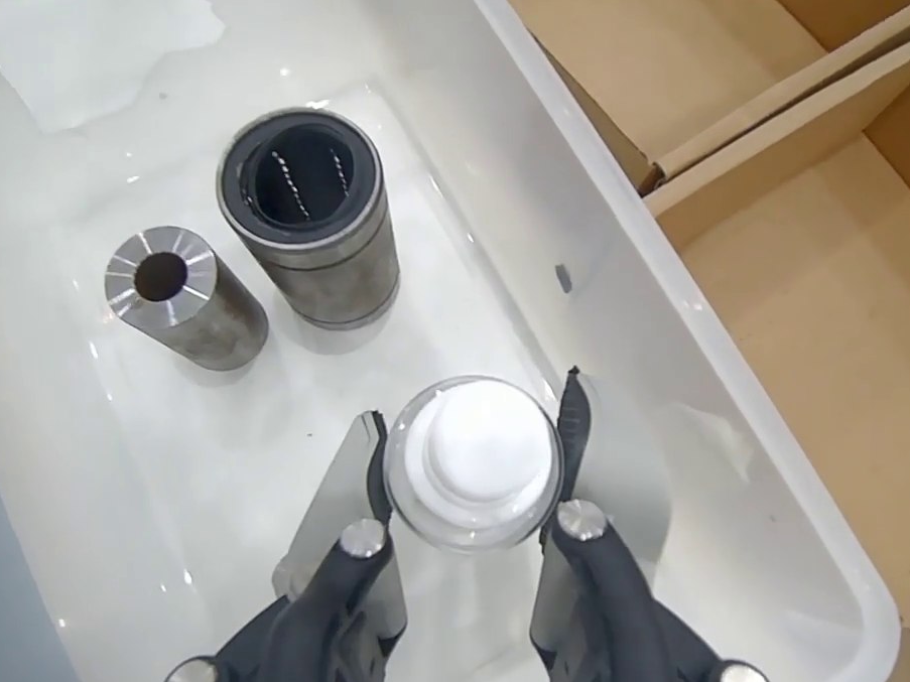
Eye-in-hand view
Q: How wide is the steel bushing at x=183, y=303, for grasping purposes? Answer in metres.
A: around 0.036 metres
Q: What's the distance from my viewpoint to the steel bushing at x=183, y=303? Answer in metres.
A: around 0.160 metres
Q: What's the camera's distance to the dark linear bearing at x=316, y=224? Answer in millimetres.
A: around 147 millimetres
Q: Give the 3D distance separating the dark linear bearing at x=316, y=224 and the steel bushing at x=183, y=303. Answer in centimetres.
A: around 5.5 centimetres
